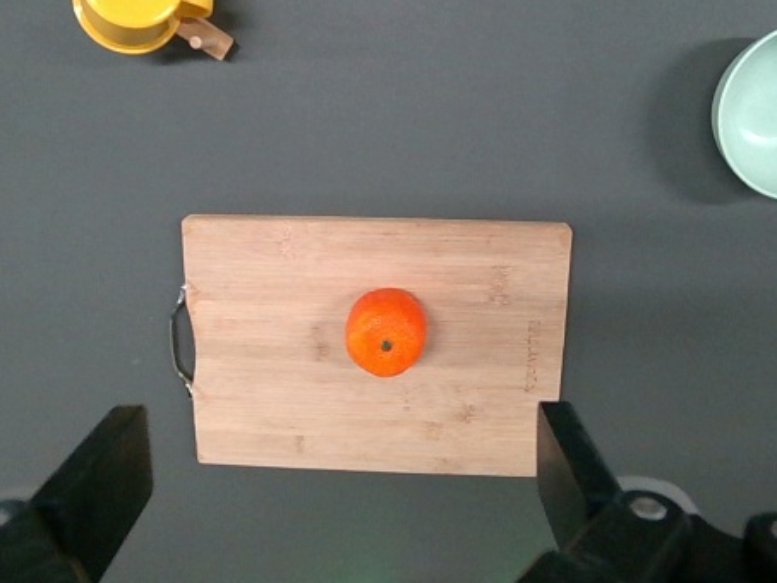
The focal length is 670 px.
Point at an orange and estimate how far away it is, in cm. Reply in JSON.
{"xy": [386, 331], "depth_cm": 52.3}
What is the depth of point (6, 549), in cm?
9.7
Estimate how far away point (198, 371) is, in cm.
60.0
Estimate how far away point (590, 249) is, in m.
0.57
